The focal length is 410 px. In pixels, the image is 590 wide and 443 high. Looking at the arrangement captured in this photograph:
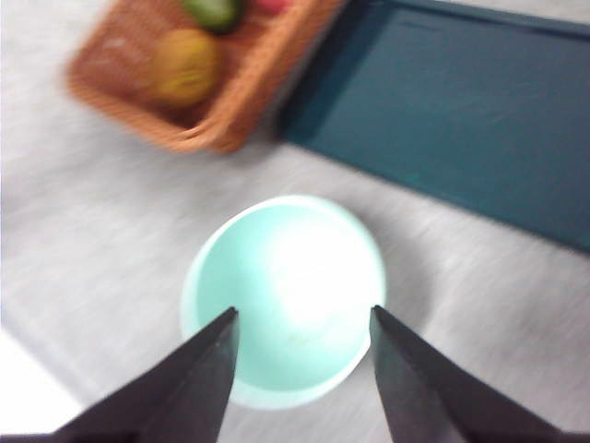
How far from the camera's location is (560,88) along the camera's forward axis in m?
0.285

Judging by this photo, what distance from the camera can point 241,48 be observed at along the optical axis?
1.278 feet

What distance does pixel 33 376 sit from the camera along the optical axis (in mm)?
337

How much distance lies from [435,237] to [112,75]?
32.8cm

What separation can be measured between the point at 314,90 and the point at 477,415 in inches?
12.45

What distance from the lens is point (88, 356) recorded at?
32.7 centimetres

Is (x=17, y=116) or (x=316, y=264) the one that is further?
(x=17, y=116)

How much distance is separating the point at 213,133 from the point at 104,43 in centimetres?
17.7

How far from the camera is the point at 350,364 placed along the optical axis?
218mm

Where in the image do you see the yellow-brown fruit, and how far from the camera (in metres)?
(186, 65), 0.353 metres

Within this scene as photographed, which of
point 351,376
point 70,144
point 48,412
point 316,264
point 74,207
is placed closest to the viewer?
point 351,376

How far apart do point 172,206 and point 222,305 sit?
124mm

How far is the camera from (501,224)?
0.877ft

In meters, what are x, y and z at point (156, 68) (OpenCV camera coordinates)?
(-0.125, -0.130, 0.358)

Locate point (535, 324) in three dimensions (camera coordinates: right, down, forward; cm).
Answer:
(13.4, 6.0, 24.1)

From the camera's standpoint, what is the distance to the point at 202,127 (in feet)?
0.971

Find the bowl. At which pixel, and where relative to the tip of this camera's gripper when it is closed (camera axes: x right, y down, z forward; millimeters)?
[285, 295], offset (-13, 24, 172)

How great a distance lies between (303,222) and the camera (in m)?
0.271

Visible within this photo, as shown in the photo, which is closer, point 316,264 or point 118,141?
point 316,264
